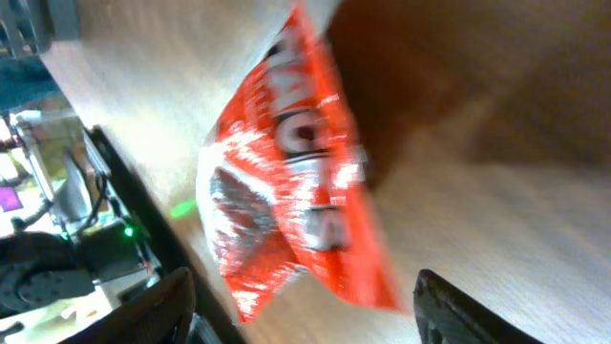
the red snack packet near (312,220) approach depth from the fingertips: 0.7in
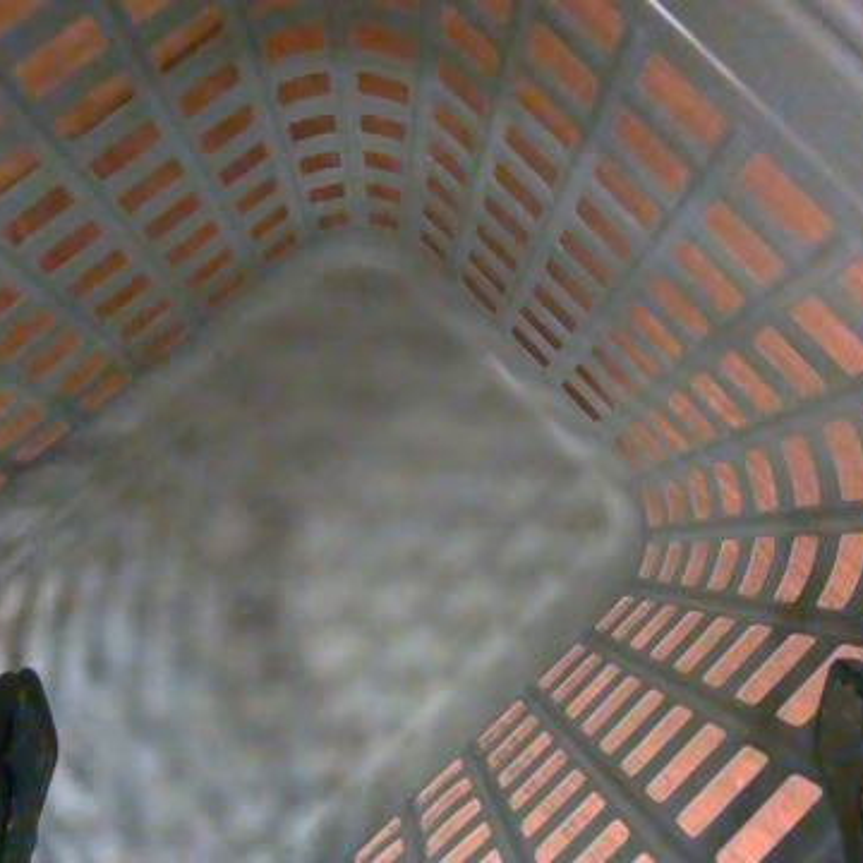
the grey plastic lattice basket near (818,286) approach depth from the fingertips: 4.7in
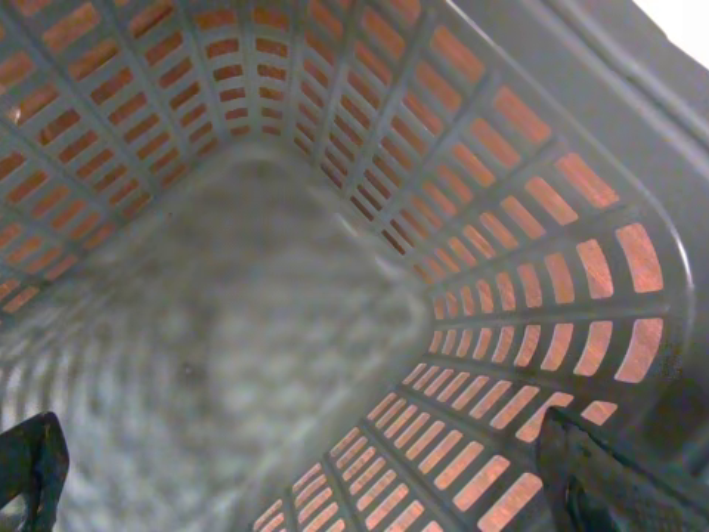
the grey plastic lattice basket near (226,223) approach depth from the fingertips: 11.7in
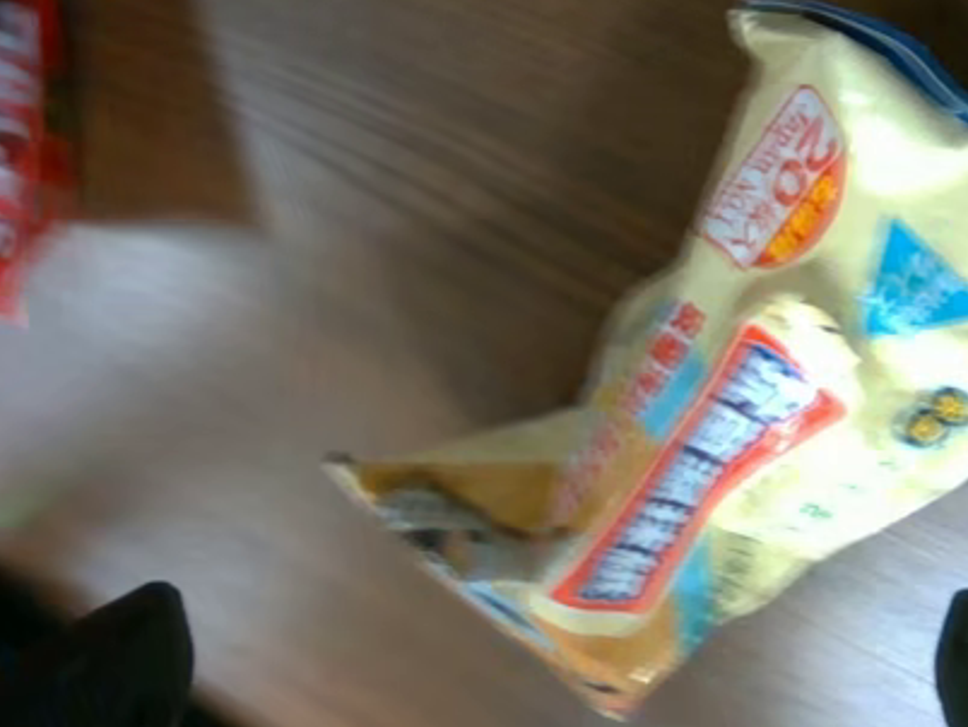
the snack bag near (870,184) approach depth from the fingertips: 3.6in
